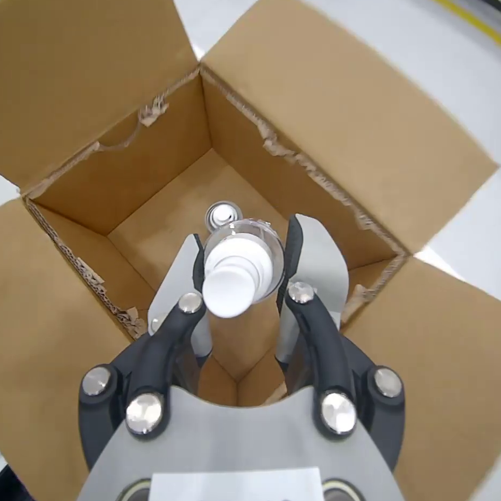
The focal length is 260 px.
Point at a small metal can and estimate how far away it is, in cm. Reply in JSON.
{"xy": [221, 213], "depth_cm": 28.5}
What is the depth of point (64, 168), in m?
0.256
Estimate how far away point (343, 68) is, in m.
0.260
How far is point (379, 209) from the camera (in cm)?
24.6
